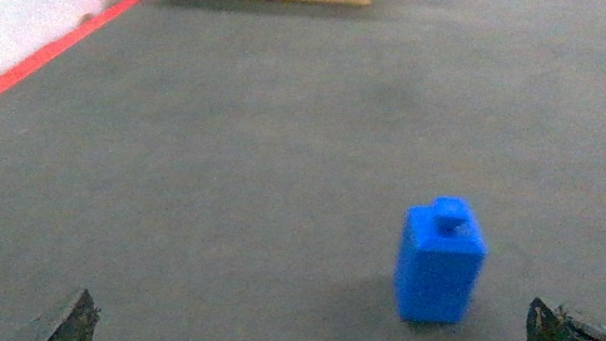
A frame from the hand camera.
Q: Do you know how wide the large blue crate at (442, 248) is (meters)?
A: Approximately 0.054 m
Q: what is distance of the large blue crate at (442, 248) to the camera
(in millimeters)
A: Approximately 320 mm
